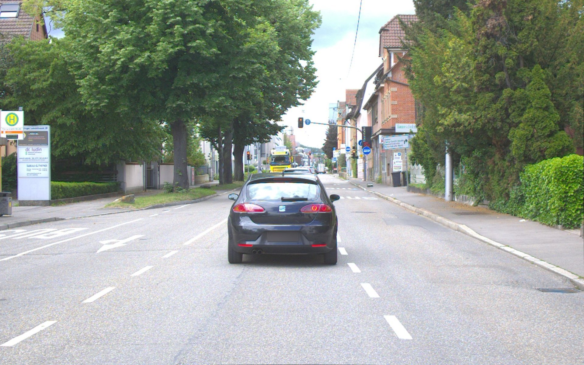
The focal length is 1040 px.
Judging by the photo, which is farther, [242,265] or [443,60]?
[443,60]

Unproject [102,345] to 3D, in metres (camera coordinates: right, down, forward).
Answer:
(-1.60, 1.41, 8.87)

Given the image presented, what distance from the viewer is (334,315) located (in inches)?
433

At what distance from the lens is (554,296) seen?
13.2m

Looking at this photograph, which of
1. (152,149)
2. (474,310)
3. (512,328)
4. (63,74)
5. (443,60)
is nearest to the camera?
(512,328)

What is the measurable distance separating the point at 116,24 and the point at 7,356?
133 feet

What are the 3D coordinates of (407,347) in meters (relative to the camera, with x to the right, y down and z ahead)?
(0.99, 1.42, 8.81)

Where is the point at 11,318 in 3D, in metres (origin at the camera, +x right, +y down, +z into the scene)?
(-2.96, 1.47, 11.10)

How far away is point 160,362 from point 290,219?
7362 mm

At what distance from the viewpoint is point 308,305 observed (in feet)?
37.7

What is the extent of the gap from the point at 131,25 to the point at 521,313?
144 ft

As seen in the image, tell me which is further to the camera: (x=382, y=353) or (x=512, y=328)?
(x=512, y=328)

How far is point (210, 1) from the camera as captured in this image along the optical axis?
50493 mm

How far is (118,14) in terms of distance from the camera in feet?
159

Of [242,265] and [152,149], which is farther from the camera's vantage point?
[152,149]

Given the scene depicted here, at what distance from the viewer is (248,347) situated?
876 centimetres

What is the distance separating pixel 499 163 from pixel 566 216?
761 cm

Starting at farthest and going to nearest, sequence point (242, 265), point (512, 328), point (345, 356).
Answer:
1. point (242, 265)
2. point (512, 328)
3. point (345, 356)

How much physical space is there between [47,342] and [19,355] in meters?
0.67

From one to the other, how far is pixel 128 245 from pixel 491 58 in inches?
446

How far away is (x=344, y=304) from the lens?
11761 millimetres

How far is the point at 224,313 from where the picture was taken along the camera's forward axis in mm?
10935

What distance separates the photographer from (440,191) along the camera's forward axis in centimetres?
4735
